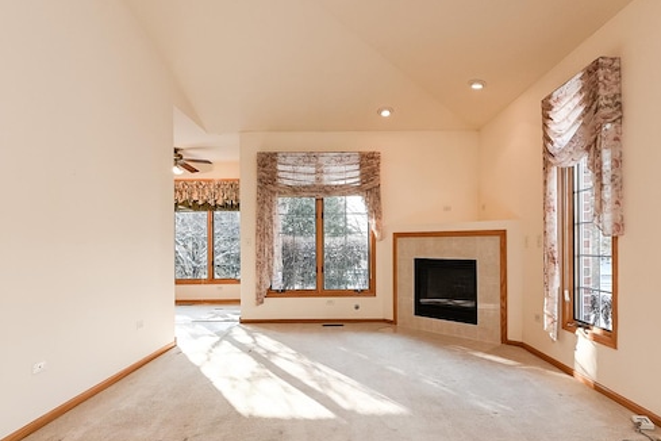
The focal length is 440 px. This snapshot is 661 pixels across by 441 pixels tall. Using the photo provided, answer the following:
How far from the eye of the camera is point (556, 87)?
13.8 ft

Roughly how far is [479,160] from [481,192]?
50 centimetres

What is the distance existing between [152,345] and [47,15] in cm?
310

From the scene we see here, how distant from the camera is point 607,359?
326cm

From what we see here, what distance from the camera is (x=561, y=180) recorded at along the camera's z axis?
13.5 ft

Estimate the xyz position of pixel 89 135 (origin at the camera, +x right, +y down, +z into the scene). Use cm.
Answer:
(-193, -67, 362)

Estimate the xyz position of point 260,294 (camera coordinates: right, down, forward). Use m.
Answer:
(-1.01, 1.08, 6.33)

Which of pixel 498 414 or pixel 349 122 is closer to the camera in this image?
pixel 498 414

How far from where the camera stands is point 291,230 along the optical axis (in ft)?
21.7

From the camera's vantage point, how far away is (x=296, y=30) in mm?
4818

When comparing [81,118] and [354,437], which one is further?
[81,118]

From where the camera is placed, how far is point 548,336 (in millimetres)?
4295

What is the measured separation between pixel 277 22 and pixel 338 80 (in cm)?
109

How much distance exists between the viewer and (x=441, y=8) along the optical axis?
12.8 ft

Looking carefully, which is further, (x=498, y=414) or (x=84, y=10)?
(x=84, y=10)

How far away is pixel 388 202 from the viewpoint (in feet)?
21.1

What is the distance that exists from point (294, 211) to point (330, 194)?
2.06 ft

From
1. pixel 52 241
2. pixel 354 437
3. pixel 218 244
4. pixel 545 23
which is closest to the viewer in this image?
pixel 354 437

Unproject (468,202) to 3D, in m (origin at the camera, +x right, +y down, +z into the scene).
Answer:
(2.04, -0.26, 6.39)

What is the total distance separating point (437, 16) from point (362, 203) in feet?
9.84

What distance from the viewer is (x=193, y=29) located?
4754 mm

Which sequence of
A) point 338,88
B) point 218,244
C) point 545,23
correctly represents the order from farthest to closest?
point 218,244 → point 338,88 → point 545,23

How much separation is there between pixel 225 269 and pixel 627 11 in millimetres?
7748
